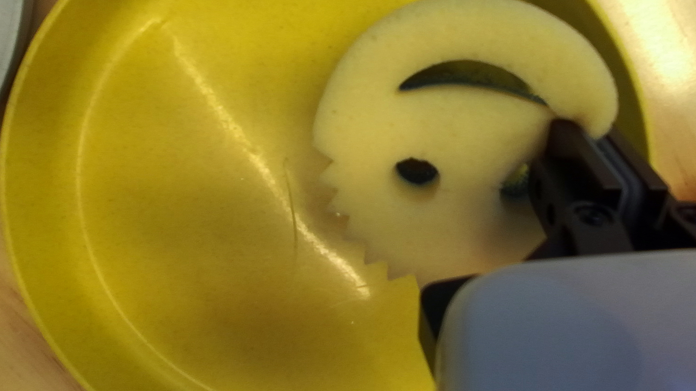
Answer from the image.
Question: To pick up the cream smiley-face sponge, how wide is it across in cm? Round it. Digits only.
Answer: 7

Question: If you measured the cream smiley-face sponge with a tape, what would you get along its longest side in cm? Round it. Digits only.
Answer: 10

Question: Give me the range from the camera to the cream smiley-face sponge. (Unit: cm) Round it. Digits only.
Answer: 15

